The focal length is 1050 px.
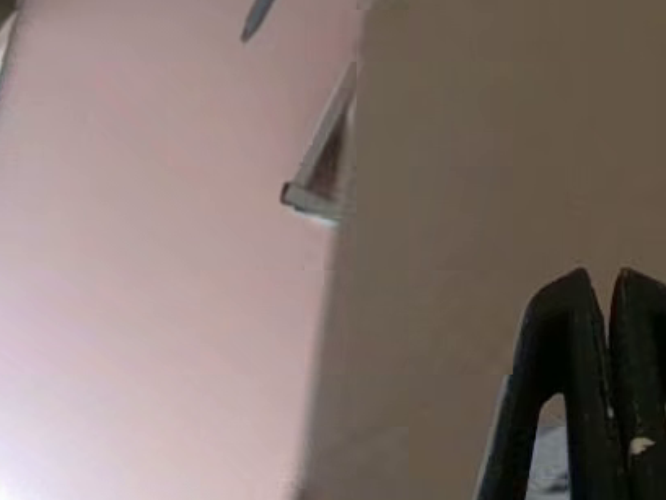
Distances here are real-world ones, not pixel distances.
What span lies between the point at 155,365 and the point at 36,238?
261 mm

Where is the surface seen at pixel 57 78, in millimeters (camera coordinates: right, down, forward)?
(-356, -223, 1505)

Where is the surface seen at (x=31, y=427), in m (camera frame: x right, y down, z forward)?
(-0.483, 0.294, 1.806)

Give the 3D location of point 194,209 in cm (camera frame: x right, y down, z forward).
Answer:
(-19.0, -5.5, 157.3)

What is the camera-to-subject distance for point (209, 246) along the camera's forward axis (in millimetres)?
1601

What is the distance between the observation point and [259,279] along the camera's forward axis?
1614 mm

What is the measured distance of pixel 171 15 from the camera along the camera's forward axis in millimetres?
1438

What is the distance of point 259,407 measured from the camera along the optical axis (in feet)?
5.677

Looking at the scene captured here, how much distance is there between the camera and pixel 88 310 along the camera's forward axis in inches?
66.27

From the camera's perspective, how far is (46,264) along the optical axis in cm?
165.0

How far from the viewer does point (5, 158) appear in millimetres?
1574

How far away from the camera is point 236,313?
1.649 metres

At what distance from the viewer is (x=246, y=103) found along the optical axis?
1.483m
